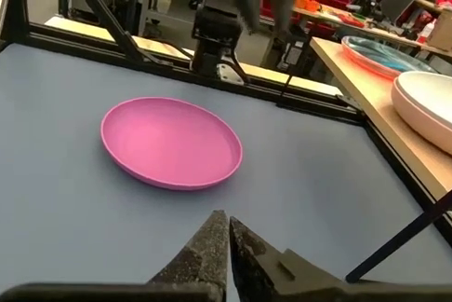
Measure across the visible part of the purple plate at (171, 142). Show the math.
Real size ≈ 19.3 cm
Edges: (100, 132), (243, 156)
Apparent size = √((243 - 100)² + (156 - 132)²) = 145 px
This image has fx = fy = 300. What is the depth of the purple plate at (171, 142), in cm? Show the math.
Depth = focal length · real size / apparent size = 300 · 19.3 / 145 = 39.9 cm
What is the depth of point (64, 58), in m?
0.553
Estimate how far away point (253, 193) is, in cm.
39.8
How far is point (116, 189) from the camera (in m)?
0.345
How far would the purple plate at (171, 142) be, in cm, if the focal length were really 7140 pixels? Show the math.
Depth = focal length · real size / apparent size = 7140 · 19.3 / 145 = 950.4 cm
